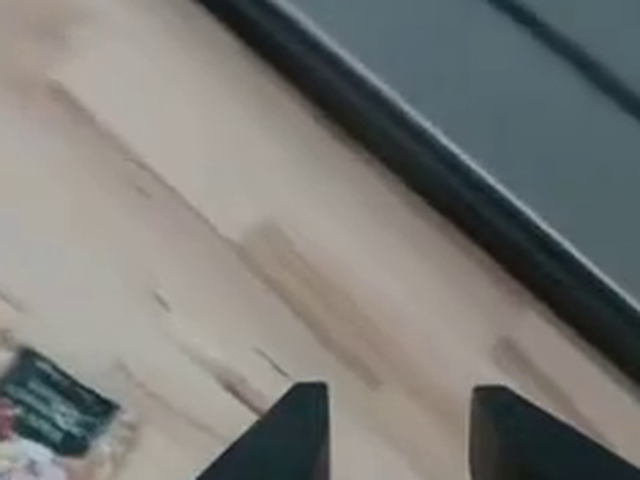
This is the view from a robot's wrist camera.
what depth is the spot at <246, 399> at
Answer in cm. approximately 35.8 centimeters
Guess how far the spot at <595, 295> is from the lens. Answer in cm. approximately 42.8 centimeters
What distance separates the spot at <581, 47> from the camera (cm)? approximately 207.2 centimeters
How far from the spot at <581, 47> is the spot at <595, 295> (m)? approximately 1.776 meters
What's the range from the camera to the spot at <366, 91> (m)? approximately 0.449 meters
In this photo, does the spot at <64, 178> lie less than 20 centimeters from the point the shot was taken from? no
